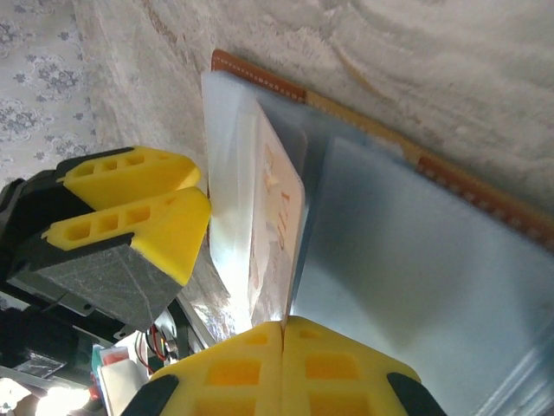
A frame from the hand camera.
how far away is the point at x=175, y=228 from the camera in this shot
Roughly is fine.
141 millimeters

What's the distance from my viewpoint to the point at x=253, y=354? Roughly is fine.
72 millimeters

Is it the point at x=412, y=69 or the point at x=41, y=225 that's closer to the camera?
the point at x=412, y=69

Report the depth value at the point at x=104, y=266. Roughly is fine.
128 millimeters

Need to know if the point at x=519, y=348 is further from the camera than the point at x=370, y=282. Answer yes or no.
no

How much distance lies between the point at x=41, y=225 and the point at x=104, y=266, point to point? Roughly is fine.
59 millimeters

